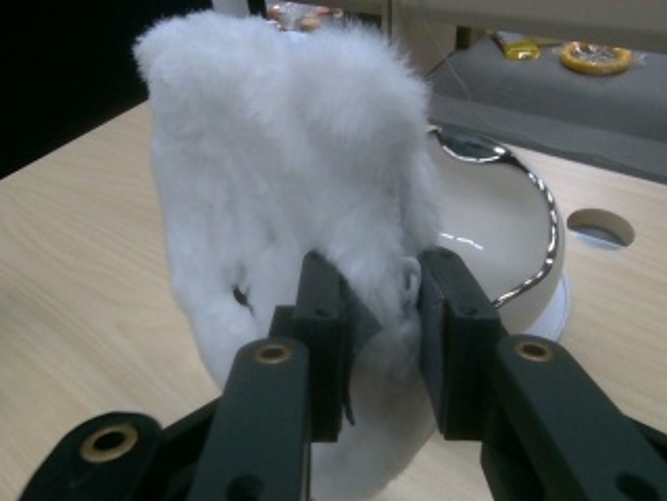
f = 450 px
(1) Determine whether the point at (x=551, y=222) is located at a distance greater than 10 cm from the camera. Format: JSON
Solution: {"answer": true}
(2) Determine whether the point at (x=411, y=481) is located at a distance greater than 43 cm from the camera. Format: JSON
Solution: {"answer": false}
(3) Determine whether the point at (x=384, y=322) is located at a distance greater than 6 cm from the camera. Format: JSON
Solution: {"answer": true}
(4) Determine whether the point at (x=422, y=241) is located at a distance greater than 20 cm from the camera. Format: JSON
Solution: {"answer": false}
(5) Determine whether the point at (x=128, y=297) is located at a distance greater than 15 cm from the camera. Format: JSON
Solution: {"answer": true}
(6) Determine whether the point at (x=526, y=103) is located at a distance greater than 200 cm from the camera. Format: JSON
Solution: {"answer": false}
